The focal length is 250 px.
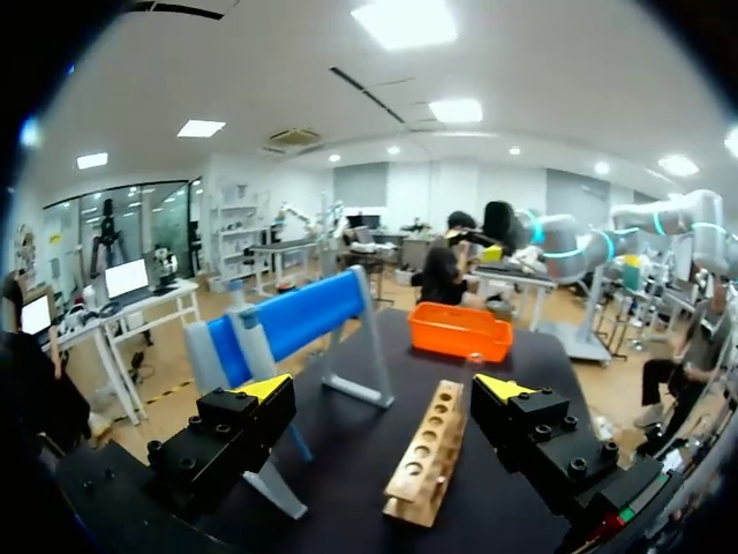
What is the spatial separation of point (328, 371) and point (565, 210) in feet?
18.632

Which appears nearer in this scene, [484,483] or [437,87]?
[484,483]

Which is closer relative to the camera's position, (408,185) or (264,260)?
(264,260)

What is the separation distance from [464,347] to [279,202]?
5363mm

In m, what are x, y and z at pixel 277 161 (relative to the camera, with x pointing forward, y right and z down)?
(4.561, -2.306, -2.847)

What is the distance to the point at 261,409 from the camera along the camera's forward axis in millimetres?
73

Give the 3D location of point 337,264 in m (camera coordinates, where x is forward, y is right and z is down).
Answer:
(3.301, -0.597, -0.330)

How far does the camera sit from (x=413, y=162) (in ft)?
16.950

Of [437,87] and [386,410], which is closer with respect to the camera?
[386,410]

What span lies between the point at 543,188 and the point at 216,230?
21.674 ft

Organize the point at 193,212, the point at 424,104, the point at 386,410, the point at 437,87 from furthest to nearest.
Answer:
the point at 193,212 → the point at 424,104 → the point at 437,87 → the point at 386,410

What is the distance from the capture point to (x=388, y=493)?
0.658 ft

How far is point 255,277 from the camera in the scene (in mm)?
4380

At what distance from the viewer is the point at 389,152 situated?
15.064ft

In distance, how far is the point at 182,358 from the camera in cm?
165.9

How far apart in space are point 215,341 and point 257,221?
16.830ft

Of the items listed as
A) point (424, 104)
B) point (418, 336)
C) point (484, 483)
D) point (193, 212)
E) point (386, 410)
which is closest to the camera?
point (484, 483)

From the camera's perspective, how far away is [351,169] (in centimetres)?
586.9

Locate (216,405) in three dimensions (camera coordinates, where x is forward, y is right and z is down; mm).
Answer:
(61, -55, 39)

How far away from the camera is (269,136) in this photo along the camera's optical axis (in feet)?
10.604

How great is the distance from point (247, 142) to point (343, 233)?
254.7cm

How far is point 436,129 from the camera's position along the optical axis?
10.771 feet

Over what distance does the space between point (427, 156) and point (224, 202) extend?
13.984 ft
